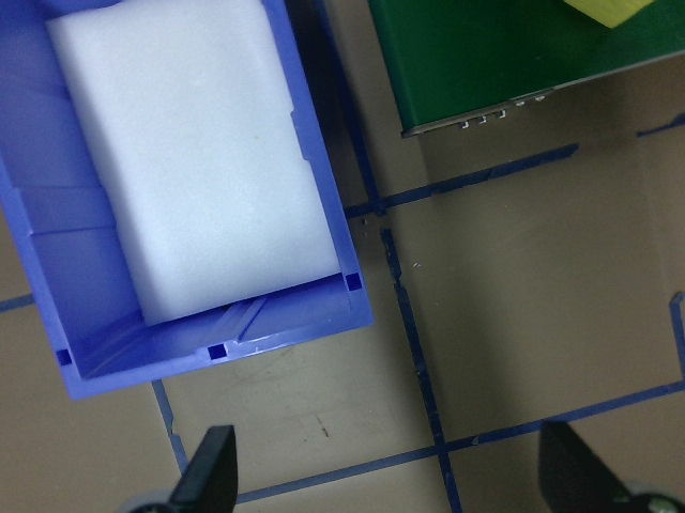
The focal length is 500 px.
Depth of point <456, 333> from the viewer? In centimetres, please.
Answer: 45.3 centimetres
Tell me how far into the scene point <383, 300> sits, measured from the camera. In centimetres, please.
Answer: 44.8 centimetres
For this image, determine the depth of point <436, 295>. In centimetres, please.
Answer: 44.8 centimetres
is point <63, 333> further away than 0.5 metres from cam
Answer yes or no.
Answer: no
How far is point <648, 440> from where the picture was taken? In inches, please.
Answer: 18.4 inches
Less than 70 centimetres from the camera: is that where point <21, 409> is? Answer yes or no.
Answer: yes
